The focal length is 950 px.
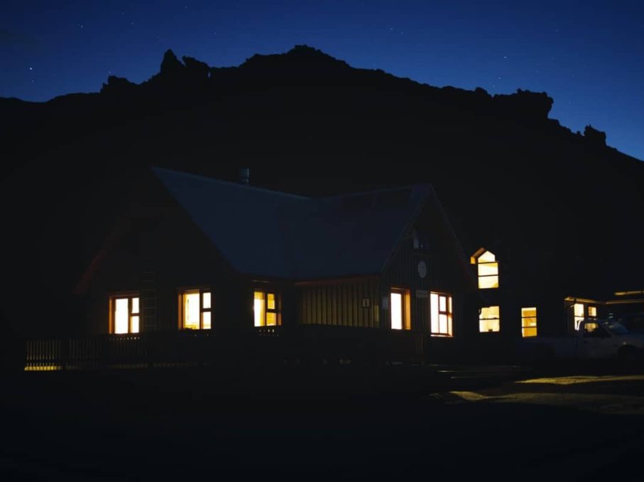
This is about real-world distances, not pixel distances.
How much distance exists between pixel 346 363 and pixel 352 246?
31.2ft

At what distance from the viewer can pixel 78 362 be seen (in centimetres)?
3145

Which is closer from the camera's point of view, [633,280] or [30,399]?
[30,399]

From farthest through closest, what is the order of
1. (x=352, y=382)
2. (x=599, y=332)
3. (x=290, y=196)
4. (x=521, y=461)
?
(x=290, y=196)
(x=599, y=332)
(x=352, y=382)
(x=521, y=461)

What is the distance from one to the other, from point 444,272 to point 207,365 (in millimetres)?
16262

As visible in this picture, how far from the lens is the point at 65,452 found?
51.0ft

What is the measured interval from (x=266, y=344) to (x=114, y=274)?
44.8ft

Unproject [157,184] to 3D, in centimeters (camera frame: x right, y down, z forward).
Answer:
(-628, -215, 3635)

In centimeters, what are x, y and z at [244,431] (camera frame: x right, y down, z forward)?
(-146, 361, 1804)

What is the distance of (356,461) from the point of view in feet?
44.7

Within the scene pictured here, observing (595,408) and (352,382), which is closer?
(595,408)

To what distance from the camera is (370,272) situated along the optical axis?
115 feet

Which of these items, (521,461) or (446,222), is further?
(446,222)

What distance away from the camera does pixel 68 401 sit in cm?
2675

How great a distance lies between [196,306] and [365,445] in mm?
21478

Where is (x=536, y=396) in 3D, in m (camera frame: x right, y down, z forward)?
(5.19, 3.78, 23.13)

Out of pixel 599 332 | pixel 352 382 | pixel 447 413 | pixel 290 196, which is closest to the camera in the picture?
pixel 447 413

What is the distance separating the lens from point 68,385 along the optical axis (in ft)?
97.8

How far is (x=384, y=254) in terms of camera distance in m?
35.3

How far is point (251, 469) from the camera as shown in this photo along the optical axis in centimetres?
1312

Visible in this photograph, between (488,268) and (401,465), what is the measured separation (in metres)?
44.0

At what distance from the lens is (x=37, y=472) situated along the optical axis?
13655mm

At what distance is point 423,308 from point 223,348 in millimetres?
14314
